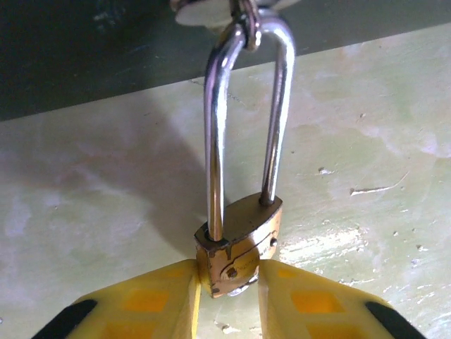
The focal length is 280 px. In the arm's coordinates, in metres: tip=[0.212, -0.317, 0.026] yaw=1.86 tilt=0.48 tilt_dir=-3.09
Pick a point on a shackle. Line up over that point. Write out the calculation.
Shackle: pixel (234, 38)
Going straight down, the gripper lands at: (228, 256)
Offset right in the image ≈ -0.004 m
Offset up in the image ≈ 0.057 m
Image right, in the arm's axes = (cos(yaw), sin(yaw)) = (cos(1.86), sin(1.86)) = (-0.285, 0.958)
Image up, in the arm's axes = (-sin(yaw), cos(yaw)) = (-0.958, -0.285)
Move = offset right × image right + offset up × image up = -0.004 × (-0.285, 0.958) + 0.057 × (-0.958, -0.285) = (-0.053, -0.020) m
New position = tip + move = (0.212, -0.317) + (-0.053, -0.020) = (0.159, -0.337) m
Distance to move = √((-0.053)² + (-0.020)²) = 0.057 m
Already lined up (within 0.02 m)? 0.057 ≥ 0.02, so no
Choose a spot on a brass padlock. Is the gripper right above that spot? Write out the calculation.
Brass padlock: pixel (238, 236)
Going straight down, the gripper lands at: (228, 256)
Offset right in the image ≈ 0.001 m
Offset up in the image ≈ 0.010 m
Image right, in the arm's axes = (cos(yaw), sin(yaw)) = (cos(1.86), sin(1.86)) = (-0.285, 0.958)
Image up, in the arm's axes = (-sin(yaw), cos(yaw)) = (-0.958, -0.285)
Move = offset right × image right + offset up × image up = 0.001 × (-0.285, 0.958) + 0.010 × (-0.958, -0.285) = (-0.010, -0.002) m
New position = tip + move = (0.212, -0.317) + (-0.010, -0.002) = (0.202, -0.319) m
Distance to move = √((-0.010)² + (-0.002)²) = 0.010 m
Lined up (within 0.02 m)? 0.010 < 0.02, so yes
